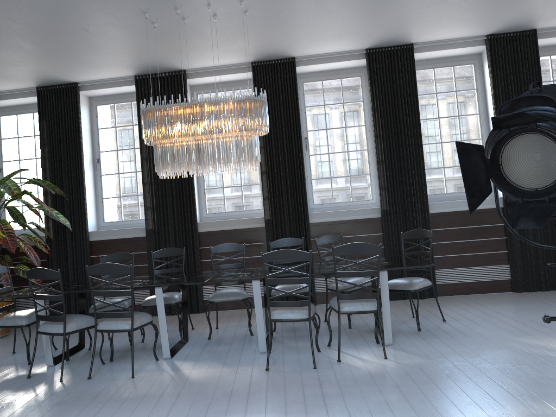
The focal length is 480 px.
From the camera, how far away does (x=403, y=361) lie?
378 centimetres

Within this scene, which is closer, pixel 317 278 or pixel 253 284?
pixel 253 284

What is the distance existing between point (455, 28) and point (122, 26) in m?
3.89

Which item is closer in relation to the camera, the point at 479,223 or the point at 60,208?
the point at 479,223

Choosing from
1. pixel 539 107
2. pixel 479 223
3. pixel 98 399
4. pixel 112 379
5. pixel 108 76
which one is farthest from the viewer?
pixel 108 76

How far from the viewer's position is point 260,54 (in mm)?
6218

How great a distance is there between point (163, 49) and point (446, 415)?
482 centimetres

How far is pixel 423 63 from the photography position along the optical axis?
21.9ft

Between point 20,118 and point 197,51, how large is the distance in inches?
128

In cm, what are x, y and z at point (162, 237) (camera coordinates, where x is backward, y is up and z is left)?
(-653, -65, 157)

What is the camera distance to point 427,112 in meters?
6.67

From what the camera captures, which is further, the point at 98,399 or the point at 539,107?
the point at 98,399

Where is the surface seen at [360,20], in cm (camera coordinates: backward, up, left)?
(-538, 188, -93)

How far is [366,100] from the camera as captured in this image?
6.73 metres

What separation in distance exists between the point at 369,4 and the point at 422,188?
2451mm

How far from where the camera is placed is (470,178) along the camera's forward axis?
4.47 feet

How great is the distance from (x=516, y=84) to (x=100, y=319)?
20.8ft

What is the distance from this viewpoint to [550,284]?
236 inches

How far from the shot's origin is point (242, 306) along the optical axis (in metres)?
6.45

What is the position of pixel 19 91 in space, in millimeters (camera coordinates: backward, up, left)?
(-6827, 1387, 3664)

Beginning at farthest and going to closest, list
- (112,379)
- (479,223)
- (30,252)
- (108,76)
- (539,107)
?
(108,76)
(479,223)
(30,252)
(112,379)
(539,107)

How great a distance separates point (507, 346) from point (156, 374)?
2.90m

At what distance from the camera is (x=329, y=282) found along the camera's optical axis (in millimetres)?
6351
